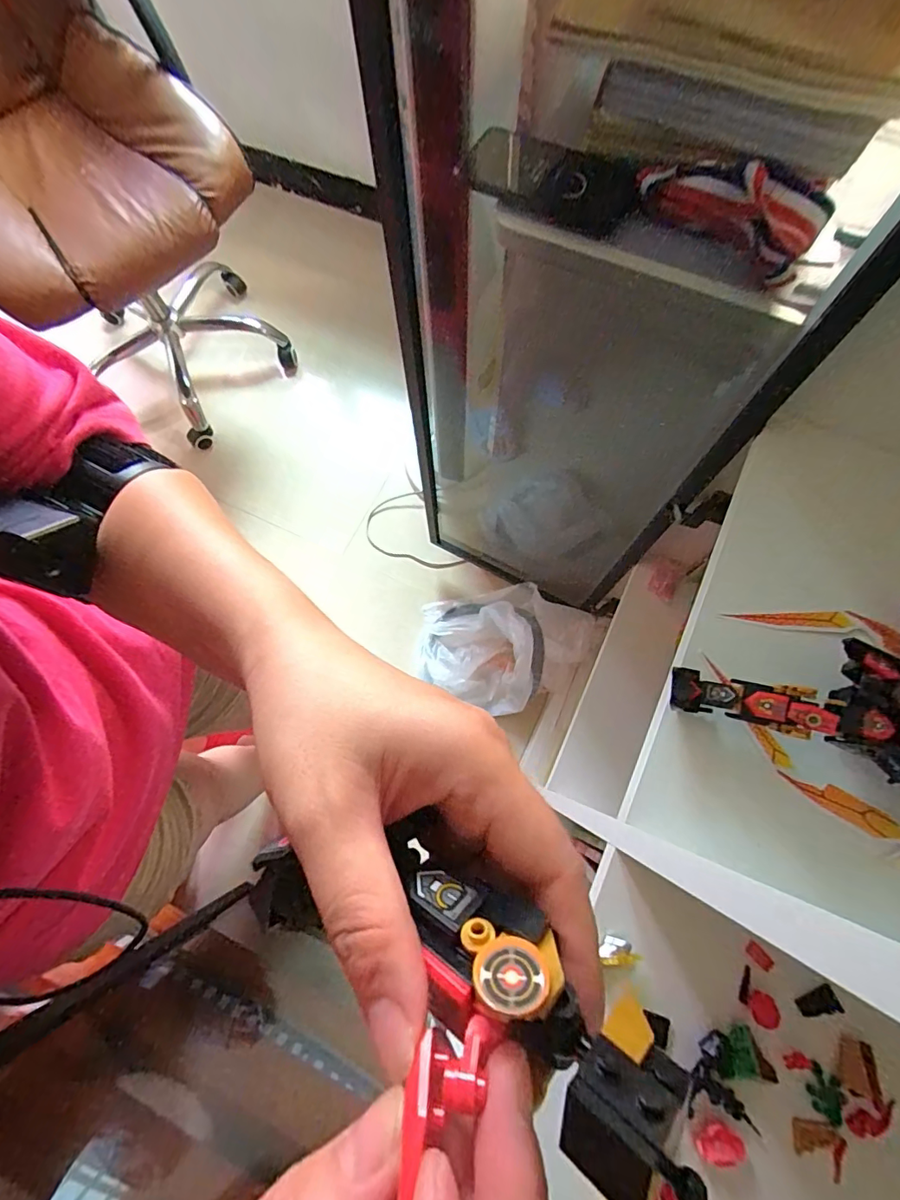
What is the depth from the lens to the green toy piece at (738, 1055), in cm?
29.1
